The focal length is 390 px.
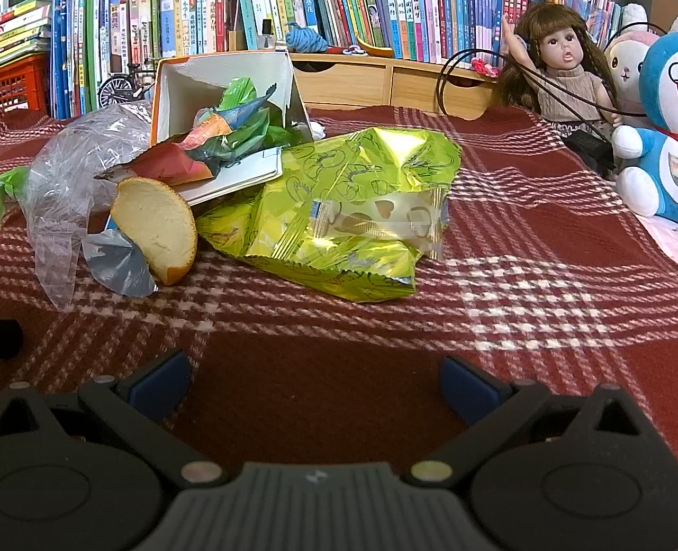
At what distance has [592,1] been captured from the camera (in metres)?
0.427

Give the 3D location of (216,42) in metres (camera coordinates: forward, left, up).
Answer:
(0.548, 0.199, 0.385)

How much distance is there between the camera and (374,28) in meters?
0.571

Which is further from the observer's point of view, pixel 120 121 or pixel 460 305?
pixel 120 121

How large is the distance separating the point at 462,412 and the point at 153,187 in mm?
185

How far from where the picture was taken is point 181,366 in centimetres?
12.5

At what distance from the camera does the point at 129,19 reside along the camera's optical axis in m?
0.508

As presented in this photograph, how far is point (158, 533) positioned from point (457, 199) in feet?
0.991

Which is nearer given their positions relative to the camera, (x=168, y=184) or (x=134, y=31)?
(x=168, y=184)

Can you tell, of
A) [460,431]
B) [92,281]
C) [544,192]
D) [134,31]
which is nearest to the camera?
[460,431]

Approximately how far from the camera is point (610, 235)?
0.271 meters

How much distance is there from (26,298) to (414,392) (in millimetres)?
203

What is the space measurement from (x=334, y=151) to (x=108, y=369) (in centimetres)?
17.0

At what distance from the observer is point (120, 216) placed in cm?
19.5

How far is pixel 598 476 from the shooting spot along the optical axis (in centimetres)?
4.9

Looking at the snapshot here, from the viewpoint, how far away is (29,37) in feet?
1.452

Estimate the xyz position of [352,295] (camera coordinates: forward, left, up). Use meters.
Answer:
(0.188, -0.007, -0.010)

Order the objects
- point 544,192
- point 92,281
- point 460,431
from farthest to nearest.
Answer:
point 544,192 > point 92,281 > point 460,431

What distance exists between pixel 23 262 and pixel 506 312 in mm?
283

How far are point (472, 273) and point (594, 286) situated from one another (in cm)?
8.6

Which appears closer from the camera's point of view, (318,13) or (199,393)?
(199,393)

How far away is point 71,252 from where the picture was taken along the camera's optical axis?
0.580 ft

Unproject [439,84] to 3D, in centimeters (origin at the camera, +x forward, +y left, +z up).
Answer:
(56.1, -16.2, 30.1)
